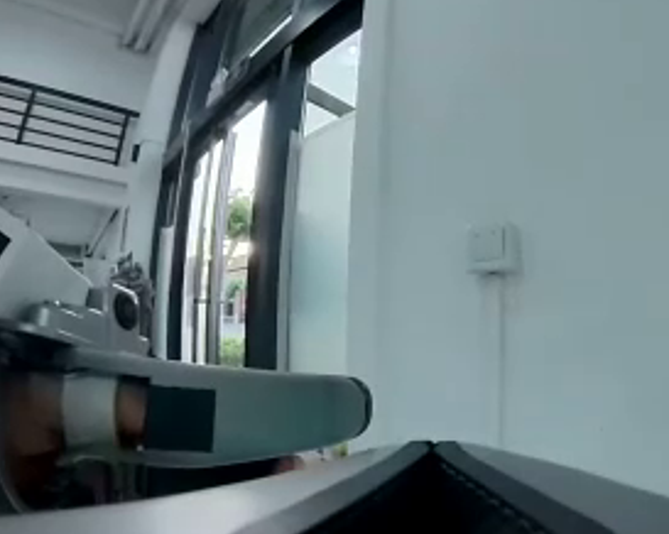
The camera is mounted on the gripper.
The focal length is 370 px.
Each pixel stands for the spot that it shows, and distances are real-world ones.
How far is point (523, 199) to point (268, 231)? A rough figure will do. 1400 millimeters
Where along the depth axis is point (398, 219), counting from the camera? A rough figure will do. 762 millimeters
Point (523, 199) closer than point (422, 138)? (yes/no) yes
How far from the camera would you say point (417, 82) is? A rough figure will do. 760 millimeters
